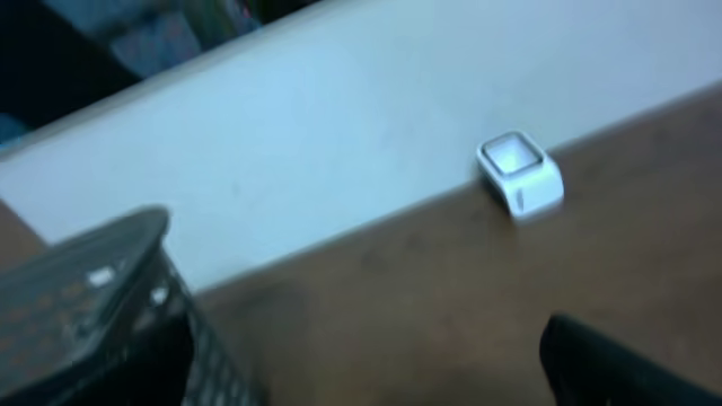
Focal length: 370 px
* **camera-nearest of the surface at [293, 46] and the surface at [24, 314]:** The surface at [24, 314].
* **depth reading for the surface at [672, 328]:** 354 millimeters.
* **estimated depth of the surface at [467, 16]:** 554 millimeters.
